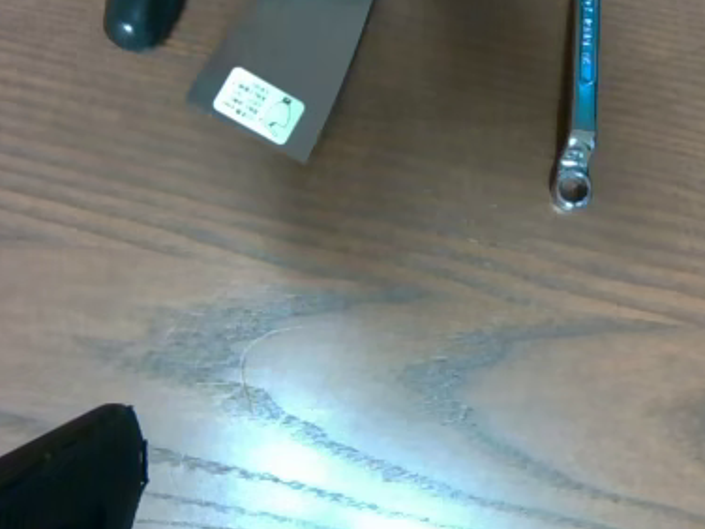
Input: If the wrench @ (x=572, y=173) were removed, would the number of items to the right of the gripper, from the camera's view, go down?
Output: yes
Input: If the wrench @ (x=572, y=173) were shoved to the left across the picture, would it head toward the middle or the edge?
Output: the middle
